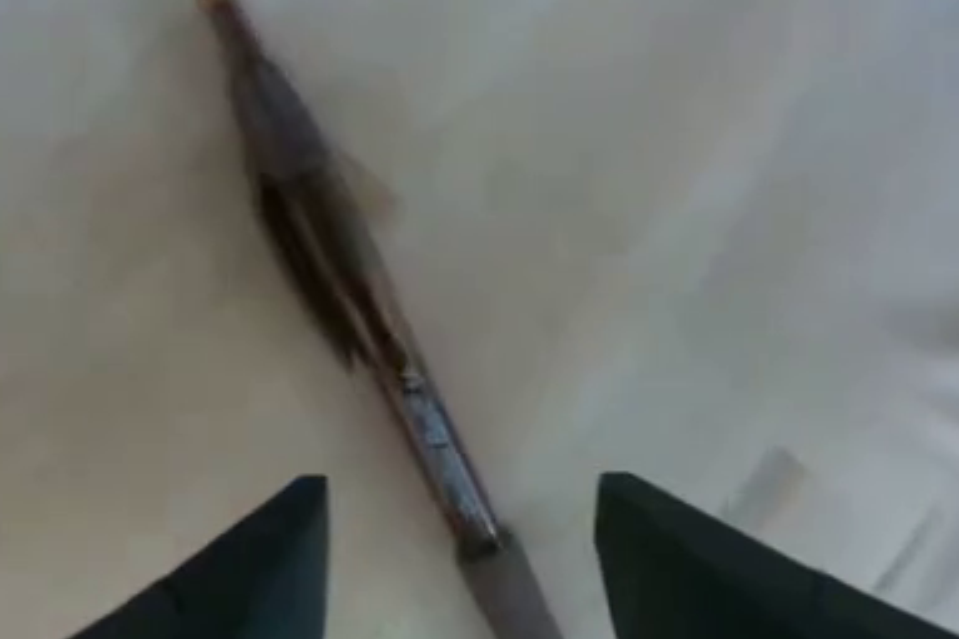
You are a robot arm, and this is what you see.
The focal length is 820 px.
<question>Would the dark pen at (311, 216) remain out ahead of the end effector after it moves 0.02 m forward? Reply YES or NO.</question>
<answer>YES</answer>
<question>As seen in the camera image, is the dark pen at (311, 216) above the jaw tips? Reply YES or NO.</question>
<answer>YES</answer>
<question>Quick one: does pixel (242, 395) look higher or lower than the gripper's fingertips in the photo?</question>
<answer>Higher</answer>
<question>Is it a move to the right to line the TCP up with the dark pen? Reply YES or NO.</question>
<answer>NO</answer>
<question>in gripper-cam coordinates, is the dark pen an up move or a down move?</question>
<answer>Up</answer>
